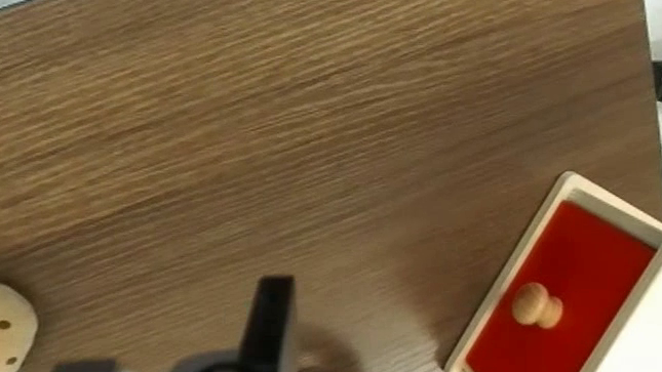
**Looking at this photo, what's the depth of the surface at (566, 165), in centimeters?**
43.9 centimeters

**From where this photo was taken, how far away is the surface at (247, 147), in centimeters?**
39.4 centimeters

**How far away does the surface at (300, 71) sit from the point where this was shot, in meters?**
0.389 meters

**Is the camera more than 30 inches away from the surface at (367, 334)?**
no

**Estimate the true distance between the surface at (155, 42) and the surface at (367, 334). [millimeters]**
203 millimeters

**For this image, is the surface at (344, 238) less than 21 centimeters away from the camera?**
no

